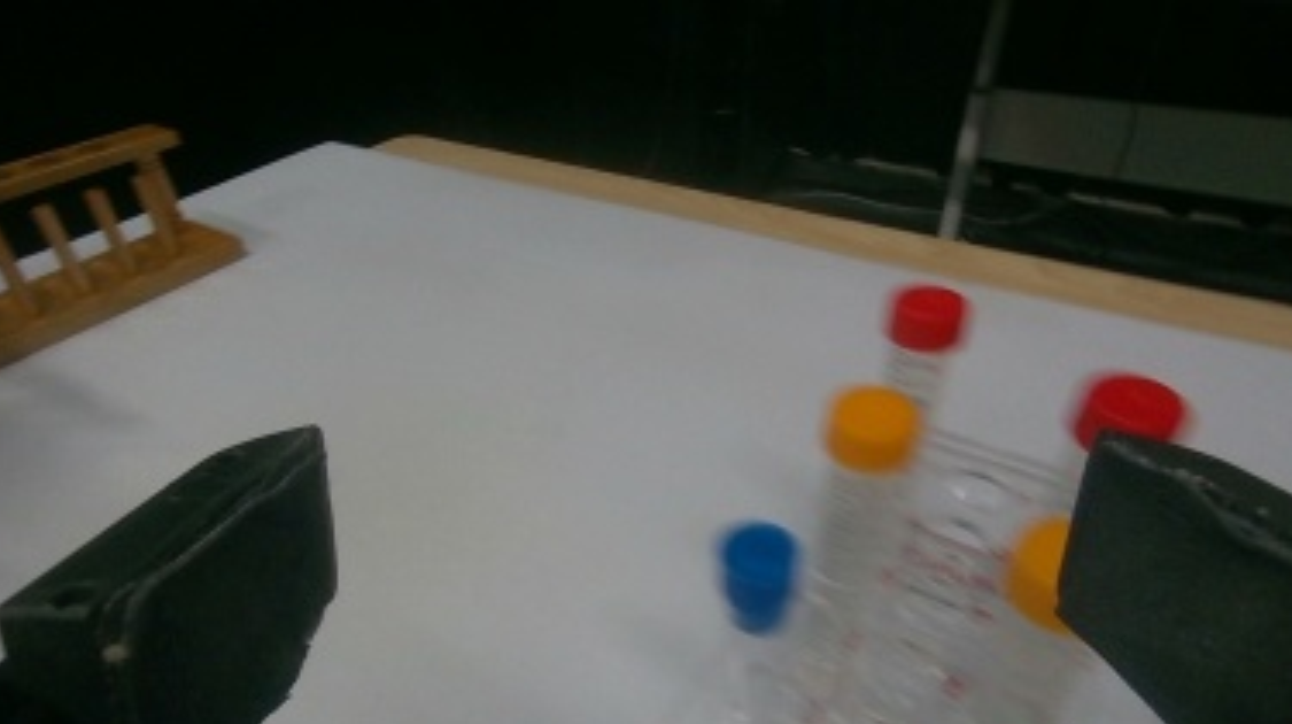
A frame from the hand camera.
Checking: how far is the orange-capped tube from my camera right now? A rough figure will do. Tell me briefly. Approximately 17 centimeters.
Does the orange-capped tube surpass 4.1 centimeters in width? No.
